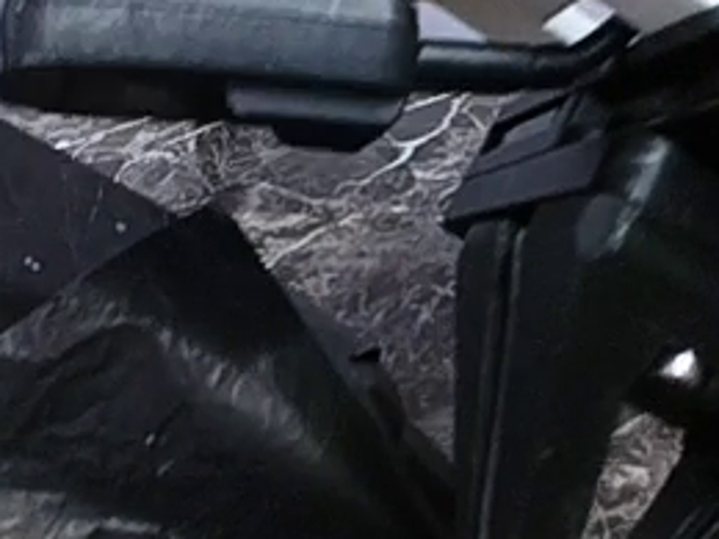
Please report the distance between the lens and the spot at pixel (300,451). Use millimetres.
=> 167 mm
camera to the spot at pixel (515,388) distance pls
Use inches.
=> 4.5 in
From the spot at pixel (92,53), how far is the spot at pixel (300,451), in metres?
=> 0.090 m
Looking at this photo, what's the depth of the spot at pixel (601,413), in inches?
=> 4.2 in
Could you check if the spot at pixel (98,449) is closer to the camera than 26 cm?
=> yes
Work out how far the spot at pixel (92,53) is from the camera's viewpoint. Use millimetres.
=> 100 mm
